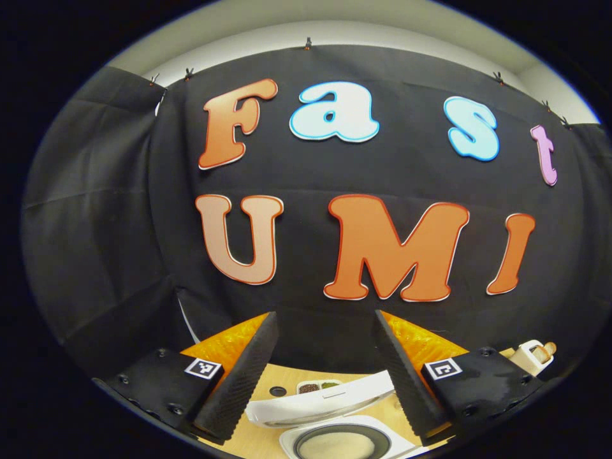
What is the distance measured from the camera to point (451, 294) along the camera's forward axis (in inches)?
17.43

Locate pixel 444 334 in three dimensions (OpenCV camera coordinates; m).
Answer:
(0.443, 0.391, 0.464)

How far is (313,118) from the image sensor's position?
0.457 meters

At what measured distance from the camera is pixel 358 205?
461mm

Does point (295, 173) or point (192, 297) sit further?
point (192, 297)

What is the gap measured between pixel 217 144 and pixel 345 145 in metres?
0.384

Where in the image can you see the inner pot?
(339, 443)

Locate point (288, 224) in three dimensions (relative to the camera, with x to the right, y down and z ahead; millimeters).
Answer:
(-45, -14, 518)

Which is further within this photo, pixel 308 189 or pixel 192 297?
pixel 192 297

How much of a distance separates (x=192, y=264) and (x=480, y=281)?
982mm

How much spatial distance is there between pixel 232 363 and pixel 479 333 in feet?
2.660

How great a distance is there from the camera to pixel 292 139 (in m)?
0.479

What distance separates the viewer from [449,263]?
42.9 centimetres

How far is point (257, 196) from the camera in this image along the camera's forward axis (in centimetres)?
52.5

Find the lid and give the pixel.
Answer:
(323, 398)

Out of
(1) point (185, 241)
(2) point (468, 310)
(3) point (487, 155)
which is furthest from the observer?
(1) point (185, 241)

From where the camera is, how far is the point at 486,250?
0.396 metres

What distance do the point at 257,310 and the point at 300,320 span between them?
0.152 metres

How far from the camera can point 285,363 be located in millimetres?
642
